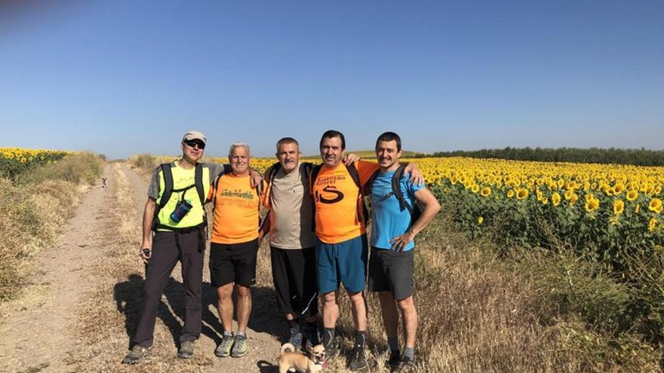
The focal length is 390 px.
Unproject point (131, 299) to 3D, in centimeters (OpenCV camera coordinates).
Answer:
(-286, 162, 555)

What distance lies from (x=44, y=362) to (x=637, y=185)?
11842 millimetres

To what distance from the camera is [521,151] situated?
46031 millimetres

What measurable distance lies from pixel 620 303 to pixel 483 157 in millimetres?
47950

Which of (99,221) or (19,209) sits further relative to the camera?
(99,221)

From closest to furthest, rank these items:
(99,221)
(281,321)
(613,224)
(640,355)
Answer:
(640,355), (281,321), (613,224), (99,221)

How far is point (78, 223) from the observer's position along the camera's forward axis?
11.4 meters

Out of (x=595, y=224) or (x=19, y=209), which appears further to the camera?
(x=19, y=209)

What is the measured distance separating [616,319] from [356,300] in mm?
2564

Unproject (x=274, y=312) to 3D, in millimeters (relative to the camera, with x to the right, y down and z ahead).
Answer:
(-792, 1730, 5336)

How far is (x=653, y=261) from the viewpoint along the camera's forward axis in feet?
15.8

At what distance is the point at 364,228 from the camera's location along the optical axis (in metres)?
3.88

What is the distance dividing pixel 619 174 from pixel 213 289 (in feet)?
56.9

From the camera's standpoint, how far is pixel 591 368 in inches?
124

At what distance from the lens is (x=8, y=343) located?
4.33 m

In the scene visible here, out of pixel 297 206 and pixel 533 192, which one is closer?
pixel 297 206

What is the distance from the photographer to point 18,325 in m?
4.80

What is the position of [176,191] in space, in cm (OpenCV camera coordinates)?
(-163, 5, 410)

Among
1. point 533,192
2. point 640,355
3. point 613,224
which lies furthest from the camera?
point 533,192

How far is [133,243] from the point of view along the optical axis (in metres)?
8.84

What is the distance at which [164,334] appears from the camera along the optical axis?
457 cm

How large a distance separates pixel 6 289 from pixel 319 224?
4954 millimetres

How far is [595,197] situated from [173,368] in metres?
8.06
